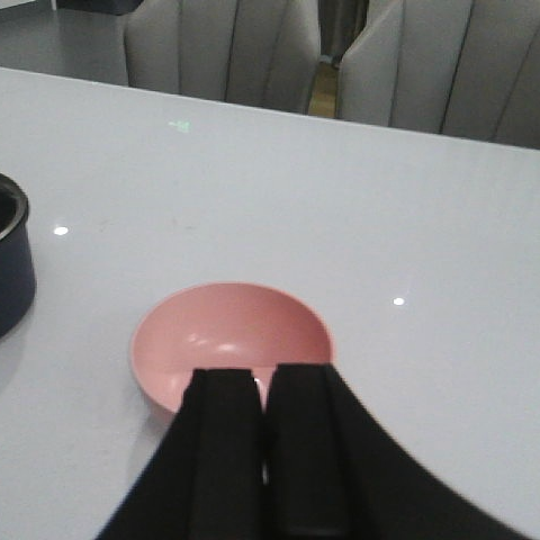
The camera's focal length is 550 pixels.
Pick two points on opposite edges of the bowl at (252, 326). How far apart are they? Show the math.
Real size ≈ 12.9 cm
Edge pixels: (130, 357), (325, 328)
Apparent size = √((325 − 130)² + (357 − 328)²) = 197 px
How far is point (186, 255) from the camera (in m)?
0.548
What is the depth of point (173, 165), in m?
0.720
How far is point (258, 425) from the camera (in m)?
0.090
